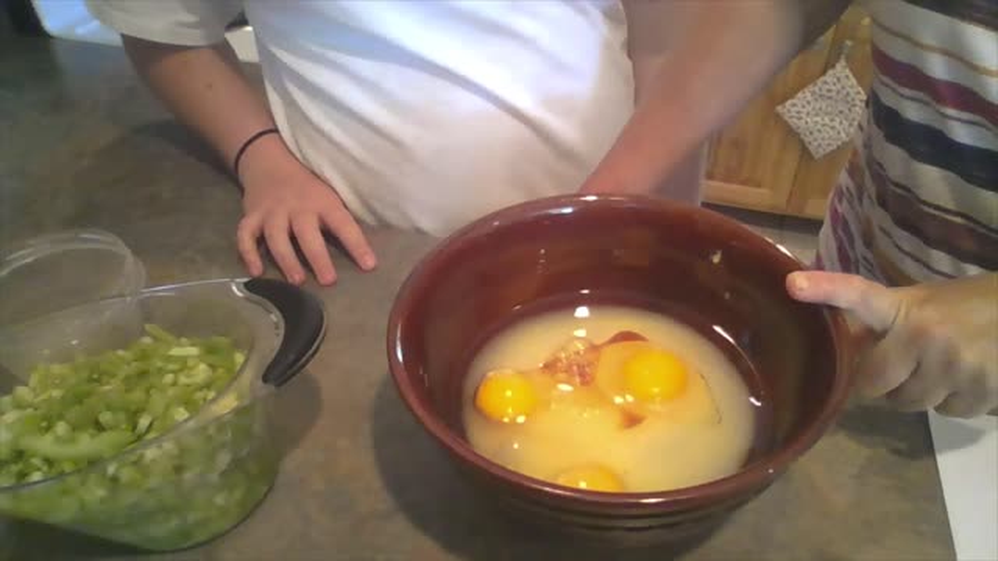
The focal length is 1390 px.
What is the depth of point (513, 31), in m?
1.08
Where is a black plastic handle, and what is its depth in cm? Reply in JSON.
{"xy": [295, 326], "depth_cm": 87.2}
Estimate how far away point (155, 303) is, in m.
0.93
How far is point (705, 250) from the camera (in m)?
0.89
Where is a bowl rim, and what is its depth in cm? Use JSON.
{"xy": [580, 496], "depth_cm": 73.9}
